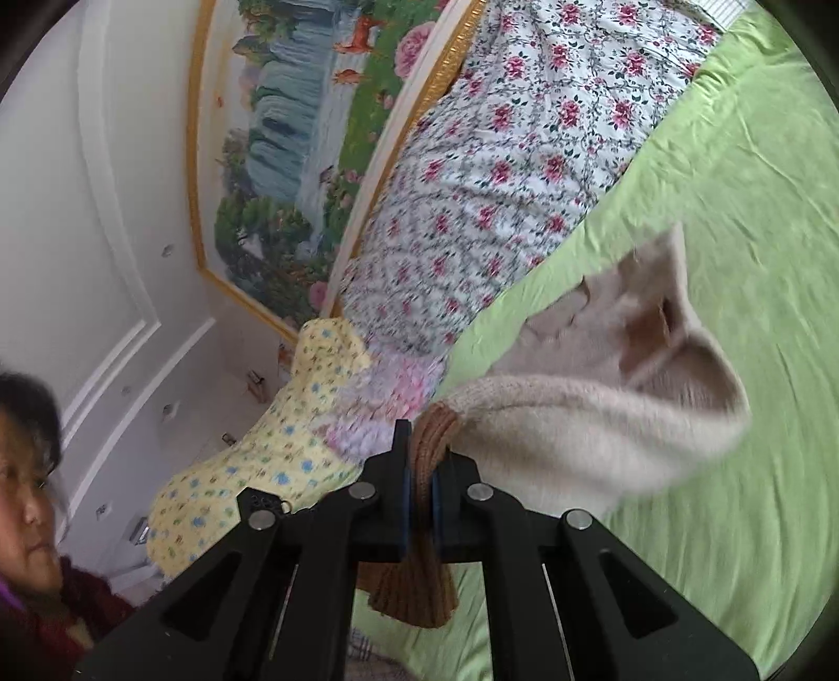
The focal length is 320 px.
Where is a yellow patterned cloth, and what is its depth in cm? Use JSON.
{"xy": [281, 457], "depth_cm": 78.5}
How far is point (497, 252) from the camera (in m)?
0.661
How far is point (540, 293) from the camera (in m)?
0.599
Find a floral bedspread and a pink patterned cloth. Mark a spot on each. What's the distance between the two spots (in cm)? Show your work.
Floral bedspread: at (560, 90), depth ≈ 38.2 cm
Pink patterned cloth: at (397, 386), depth ≈ 89.4 cm
Gap in the image plane ≈ 62.7 cm
Depth gap = 89.4 - 38.2 = 51.2 cm
Straight-line distance = √(gap in the image plane² + depth gap²) = √(62.7² + 51.2²) = 80.9 cm
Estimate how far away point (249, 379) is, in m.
2.873
